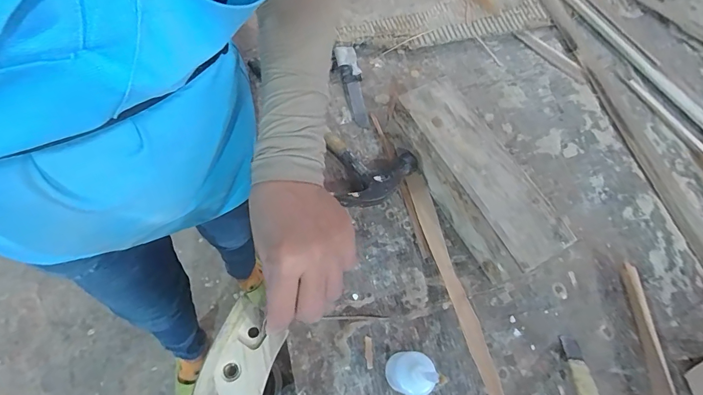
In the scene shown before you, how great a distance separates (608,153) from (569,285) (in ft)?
0.596

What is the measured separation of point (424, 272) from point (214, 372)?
21.7cm

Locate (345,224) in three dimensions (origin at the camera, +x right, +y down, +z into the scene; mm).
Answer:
(-5, 20, 287)

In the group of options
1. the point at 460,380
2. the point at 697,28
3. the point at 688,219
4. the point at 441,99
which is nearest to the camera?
the point at 460,380

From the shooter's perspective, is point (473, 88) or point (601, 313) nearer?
point (601, 313)

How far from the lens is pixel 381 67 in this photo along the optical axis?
0.487 meters

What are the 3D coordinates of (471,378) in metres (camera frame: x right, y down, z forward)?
(0.110, 0.168, 0.359)

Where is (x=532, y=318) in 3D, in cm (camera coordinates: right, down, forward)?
(17.9, 12.1, 38.7)

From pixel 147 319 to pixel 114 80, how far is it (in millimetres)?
571

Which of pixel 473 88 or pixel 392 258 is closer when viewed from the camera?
pixel 392 258

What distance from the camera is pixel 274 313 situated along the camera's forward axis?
0.265 m

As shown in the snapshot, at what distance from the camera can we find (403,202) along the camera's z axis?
16.50 inches

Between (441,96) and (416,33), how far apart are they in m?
0.150

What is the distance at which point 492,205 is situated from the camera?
356 mm

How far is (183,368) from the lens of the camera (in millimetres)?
1005

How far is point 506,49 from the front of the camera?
20.32 inches

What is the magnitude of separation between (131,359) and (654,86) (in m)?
1.318

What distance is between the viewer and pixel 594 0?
1.837 ft

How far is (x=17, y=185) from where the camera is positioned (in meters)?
0.237

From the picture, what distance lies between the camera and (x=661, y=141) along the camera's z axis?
19.23 inches

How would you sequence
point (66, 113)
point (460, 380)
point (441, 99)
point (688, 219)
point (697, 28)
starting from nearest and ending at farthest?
point (66, 113)
point (460, 380)
point (441, 99)
point (688, 219)
point (697, 28)

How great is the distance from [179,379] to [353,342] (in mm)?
878

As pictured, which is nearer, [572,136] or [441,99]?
[441,99]
